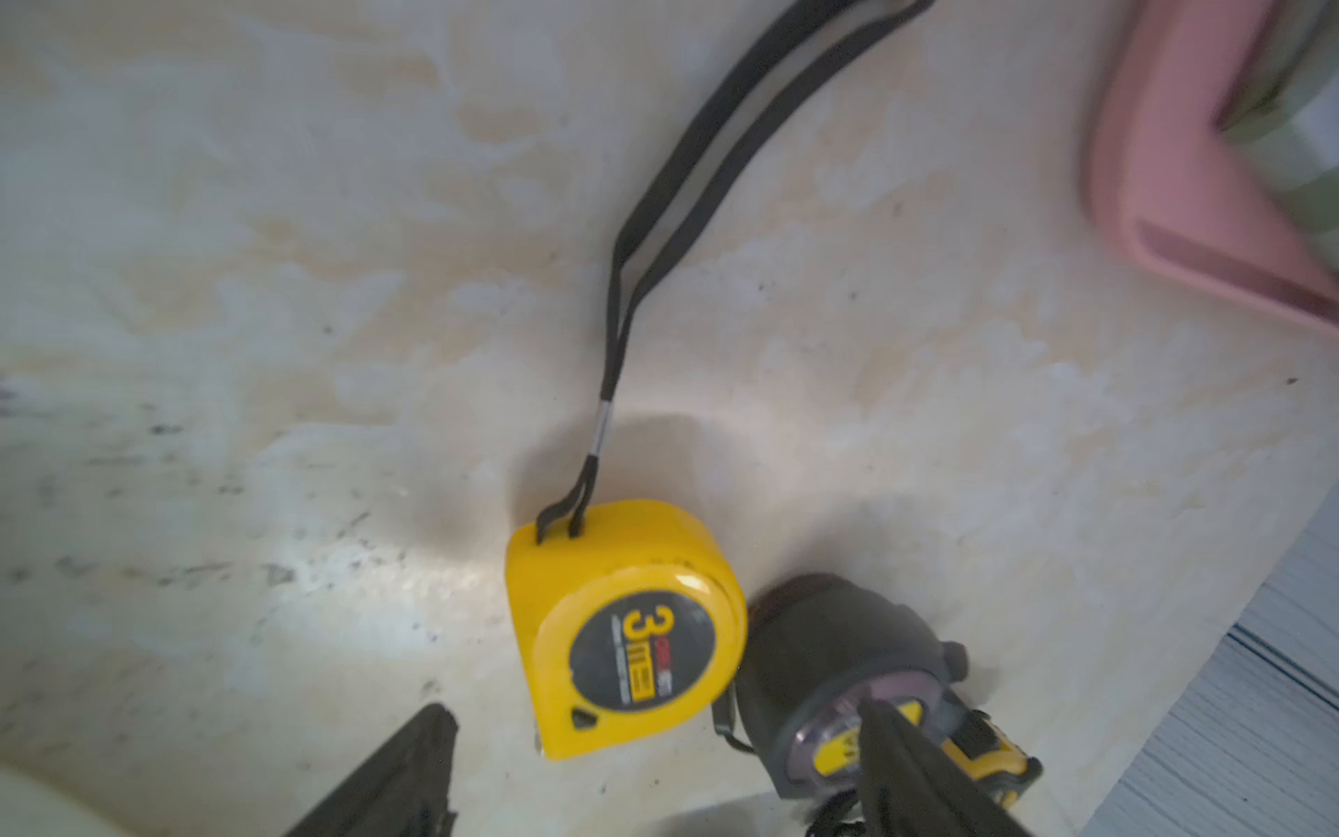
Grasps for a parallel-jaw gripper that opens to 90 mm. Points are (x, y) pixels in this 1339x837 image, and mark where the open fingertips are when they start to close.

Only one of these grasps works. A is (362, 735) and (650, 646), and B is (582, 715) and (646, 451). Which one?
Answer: B

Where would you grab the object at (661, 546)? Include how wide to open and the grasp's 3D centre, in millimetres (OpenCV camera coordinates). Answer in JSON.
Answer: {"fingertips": [[471, 646], [748, 521]], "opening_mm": 76, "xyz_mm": [-11, 33, 121]}

